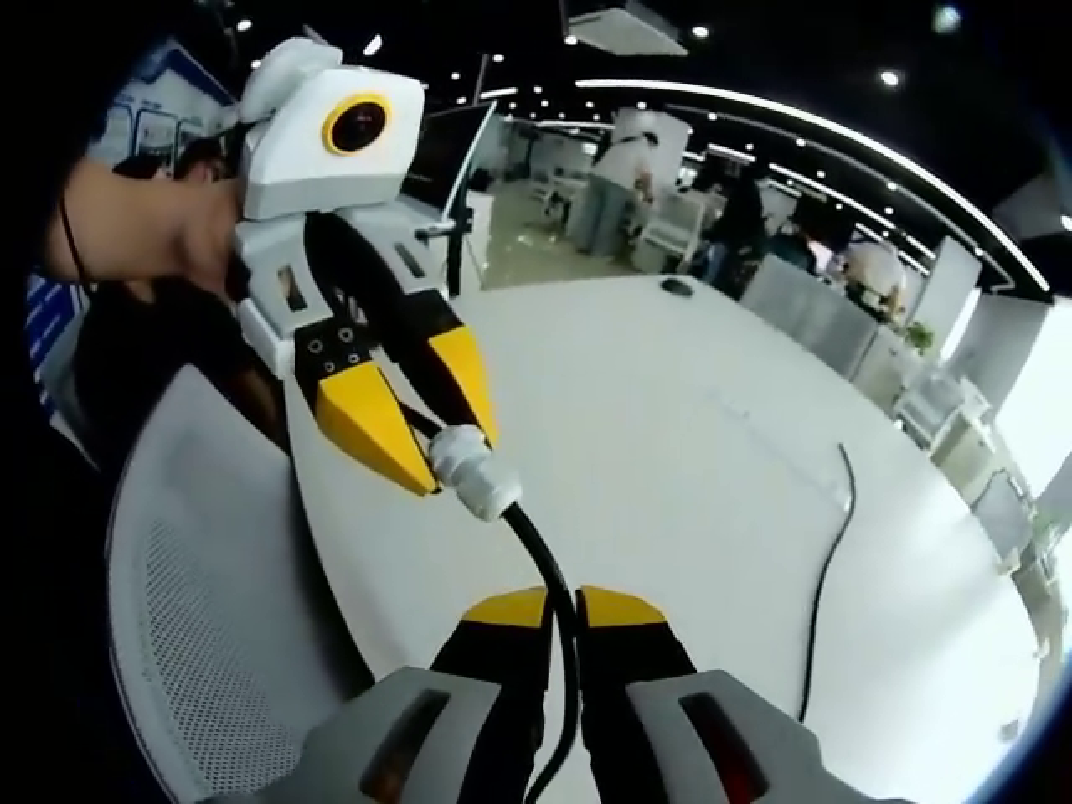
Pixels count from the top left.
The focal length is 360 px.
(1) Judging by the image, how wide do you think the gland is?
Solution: roughly 0.017 m
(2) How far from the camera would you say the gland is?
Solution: roughly 0.101 m
